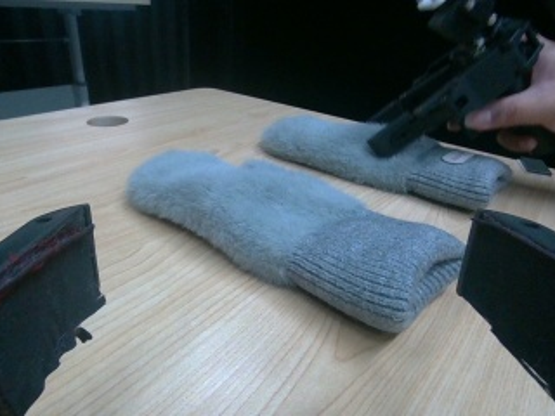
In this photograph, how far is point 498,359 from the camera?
6.94 inches

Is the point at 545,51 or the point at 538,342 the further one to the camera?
the point at 545,51

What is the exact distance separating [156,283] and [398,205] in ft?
0.653

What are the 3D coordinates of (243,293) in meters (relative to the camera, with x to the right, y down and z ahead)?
(-0.018, 0.045, 0.198)

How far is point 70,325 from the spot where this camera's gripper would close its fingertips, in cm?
6.0

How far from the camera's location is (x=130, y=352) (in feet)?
0.514

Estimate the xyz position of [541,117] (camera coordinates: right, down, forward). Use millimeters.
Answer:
(197, -68, 300)

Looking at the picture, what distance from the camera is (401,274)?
0.563 ft

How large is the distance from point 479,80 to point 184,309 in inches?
10.41

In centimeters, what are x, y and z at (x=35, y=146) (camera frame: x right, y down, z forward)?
(-24.5, -6.3, 35.9)

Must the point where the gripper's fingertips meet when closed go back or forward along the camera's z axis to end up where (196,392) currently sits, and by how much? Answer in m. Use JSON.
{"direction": "forward", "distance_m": 0.030}

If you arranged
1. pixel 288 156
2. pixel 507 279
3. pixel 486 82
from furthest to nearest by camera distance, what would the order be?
pixel 288 156 > pixel 486 82 > pixel 507 279

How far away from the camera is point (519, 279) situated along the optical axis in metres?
0.082

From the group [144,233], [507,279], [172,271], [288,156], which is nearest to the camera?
[507,279]

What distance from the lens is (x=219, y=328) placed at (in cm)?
17.4

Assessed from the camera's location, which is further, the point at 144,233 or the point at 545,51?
the point at 545,51

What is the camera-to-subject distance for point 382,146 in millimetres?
330

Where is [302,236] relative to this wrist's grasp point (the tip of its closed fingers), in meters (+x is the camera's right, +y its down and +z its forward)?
(0.014, 0.008, 0.092)

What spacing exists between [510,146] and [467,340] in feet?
0.714

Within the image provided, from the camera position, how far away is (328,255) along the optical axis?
0.188m

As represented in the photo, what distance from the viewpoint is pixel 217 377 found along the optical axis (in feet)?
0.496

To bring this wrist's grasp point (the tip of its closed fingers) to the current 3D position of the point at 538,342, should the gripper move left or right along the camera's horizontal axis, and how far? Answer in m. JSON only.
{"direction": "right", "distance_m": 0.052}

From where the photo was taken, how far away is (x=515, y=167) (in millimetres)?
407

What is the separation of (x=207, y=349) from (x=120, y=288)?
0.062 m

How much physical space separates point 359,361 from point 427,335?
4.0 centimetres

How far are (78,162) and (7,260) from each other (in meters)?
0.313

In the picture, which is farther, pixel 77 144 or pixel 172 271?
pixel 77 144
